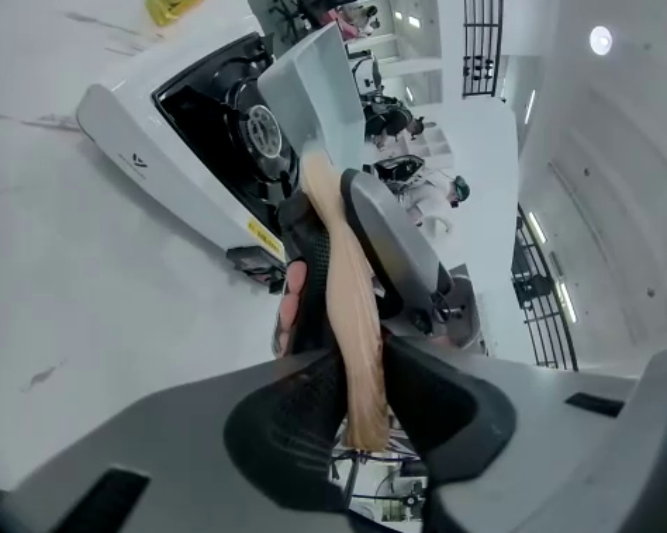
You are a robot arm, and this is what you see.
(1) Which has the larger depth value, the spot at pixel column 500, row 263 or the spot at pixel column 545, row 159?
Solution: The spot at pixel column 545, row 159.
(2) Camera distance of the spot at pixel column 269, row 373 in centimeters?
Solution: 7 cm.
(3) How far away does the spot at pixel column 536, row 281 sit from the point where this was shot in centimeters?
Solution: 292 cm.
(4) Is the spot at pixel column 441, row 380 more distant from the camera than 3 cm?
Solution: Yes.
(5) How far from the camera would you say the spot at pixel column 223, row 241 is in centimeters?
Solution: 24 cm.
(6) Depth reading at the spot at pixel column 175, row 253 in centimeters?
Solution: 21 cm.
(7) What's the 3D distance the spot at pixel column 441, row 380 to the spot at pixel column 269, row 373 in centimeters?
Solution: 6 cm.
